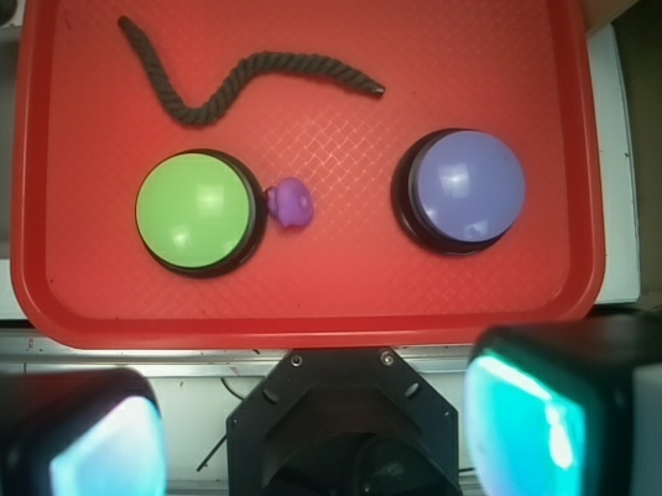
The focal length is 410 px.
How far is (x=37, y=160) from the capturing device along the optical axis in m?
0.28

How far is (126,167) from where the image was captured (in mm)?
289

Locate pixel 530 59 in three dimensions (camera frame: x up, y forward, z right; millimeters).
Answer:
(145, 310, 154)

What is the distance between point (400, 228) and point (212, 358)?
168 mm

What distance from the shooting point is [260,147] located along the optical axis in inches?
11.59

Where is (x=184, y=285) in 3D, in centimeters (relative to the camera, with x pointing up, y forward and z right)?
(-2.7, 28.8, -10.5)

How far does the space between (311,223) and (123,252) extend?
138mm

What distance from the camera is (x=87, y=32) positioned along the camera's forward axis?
290 millimetres

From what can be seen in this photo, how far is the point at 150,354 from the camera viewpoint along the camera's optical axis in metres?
0.29

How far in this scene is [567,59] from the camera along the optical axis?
0.996 feet

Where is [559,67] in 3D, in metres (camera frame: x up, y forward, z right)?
(0.139, 0.309, 0.177)

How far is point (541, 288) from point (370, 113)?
0.18 meters

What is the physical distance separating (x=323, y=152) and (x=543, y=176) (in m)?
0.17

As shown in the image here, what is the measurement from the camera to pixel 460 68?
1.003 feet

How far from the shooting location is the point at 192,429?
0.29 m

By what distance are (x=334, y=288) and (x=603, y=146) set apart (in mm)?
240

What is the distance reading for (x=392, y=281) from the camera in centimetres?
29.7

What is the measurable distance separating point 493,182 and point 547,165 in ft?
0.25
